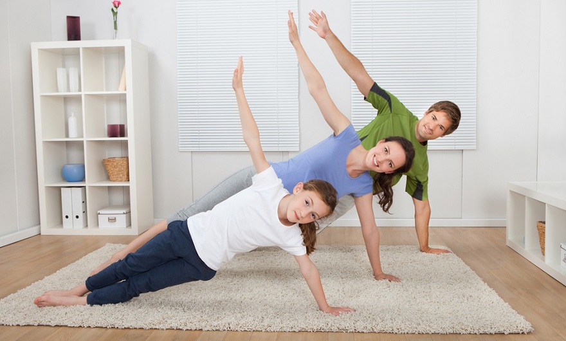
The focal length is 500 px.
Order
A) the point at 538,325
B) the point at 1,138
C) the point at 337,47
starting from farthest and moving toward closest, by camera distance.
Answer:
the point at 1,138 > the point at 337,47 > the point at 538,325

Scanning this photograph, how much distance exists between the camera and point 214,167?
443cm

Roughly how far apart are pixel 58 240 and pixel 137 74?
1443mm

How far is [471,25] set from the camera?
4.13 meters

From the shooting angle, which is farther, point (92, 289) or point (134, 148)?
point (134, 148)

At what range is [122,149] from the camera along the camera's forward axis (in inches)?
177

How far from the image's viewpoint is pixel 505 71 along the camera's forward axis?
417 cm

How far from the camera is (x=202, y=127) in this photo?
4.38 metres

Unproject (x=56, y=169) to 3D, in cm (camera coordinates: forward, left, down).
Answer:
(428, 192, -1)

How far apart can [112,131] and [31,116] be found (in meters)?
0.70

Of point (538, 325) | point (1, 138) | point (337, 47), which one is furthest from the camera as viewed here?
point (1, 138)

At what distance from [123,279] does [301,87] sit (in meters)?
2.46

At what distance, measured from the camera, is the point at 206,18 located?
14.1 feet

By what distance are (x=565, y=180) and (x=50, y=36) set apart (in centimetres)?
454

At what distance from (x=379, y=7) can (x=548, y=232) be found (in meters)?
2.24

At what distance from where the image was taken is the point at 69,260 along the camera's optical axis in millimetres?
3303

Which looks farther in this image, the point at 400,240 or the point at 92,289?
the point at 400,240

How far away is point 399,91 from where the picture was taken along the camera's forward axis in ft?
13.8

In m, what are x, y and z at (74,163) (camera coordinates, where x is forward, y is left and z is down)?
(4.50, 1.86, -0.07)

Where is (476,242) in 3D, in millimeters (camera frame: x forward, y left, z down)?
(3701, -1419, 531)

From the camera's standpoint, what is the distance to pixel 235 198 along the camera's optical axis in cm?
225

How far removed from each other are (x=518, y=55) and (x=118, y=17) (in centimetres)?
341

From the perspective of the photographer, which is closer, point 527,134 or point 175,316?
point 175,316
